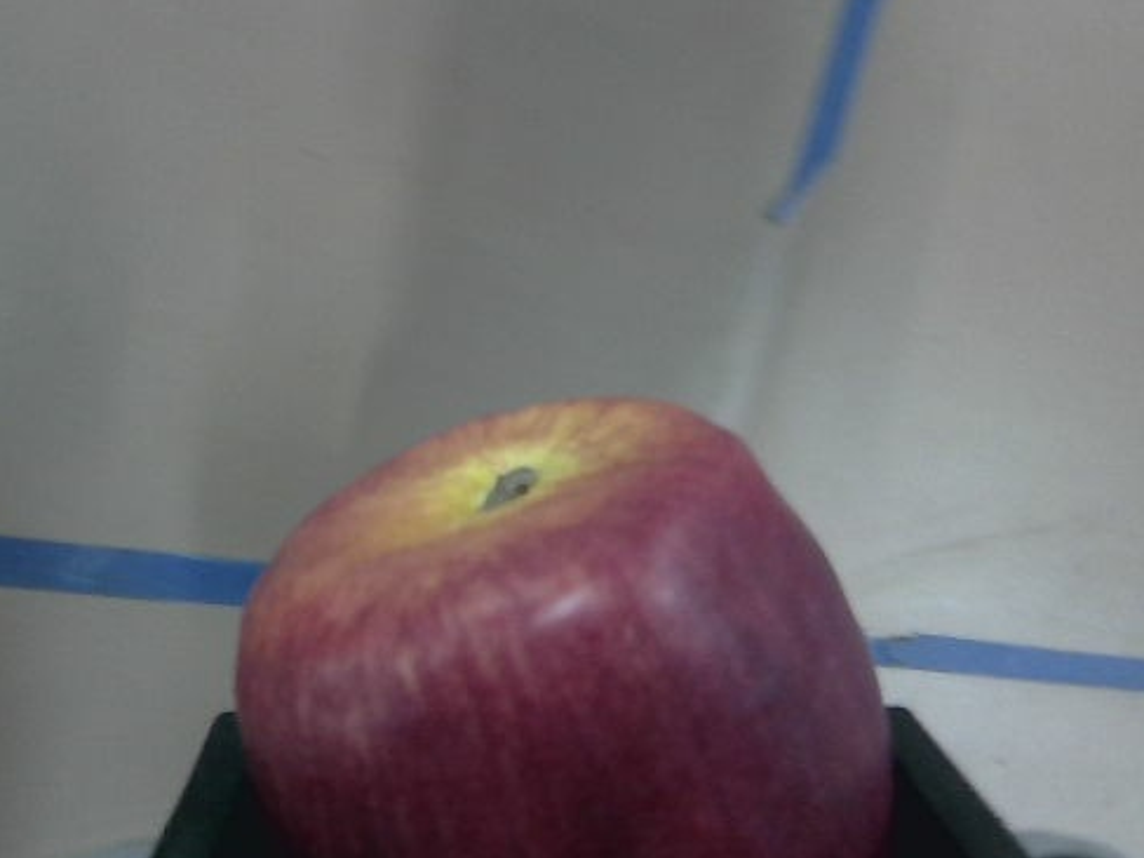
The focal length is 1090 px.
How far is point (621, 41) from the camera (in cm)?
23.3
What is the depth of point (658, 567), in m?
0.12
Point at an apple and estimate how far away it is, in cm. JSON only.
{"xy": [557, 673], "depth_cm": 11.4}
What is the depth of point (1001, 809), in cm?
30.7
